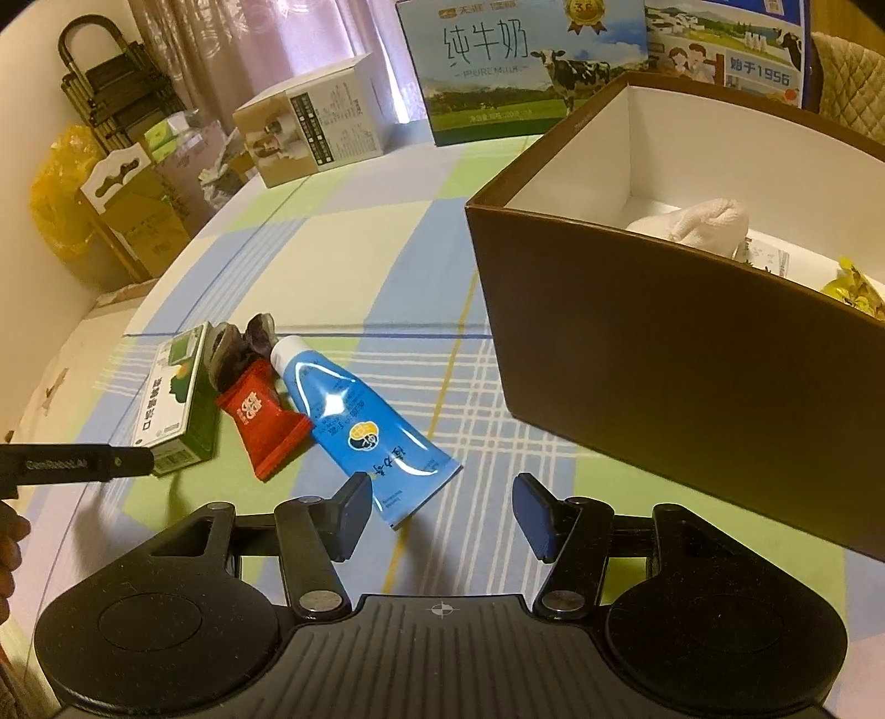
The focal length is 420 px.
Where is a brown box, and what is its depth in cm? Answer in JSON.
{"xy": [698, 368], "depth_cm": 11.2}
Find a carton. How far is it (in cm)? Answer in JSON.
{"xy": [176, 423], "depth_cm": 22.3}
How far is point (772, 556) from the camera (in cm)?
13.1
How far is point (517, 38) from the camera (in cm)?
33.2
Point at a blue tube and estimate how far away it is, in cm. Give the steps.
Location: (358, 428)
Edge pixels: (323, 447), (379, 396)
Size in the image = sqrt((379 - 323)^2 + (447 - 396)^2) = 76 px
Real size ≈ 4.2 cm
Distance = focal length * real size / size in the image = 420 * 4.2 / 76 = 23.2 cm
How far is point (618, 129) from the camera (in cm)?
23.3
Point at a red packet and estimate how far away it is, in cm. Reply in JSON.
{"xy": [271, 430], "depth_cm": 21.8}
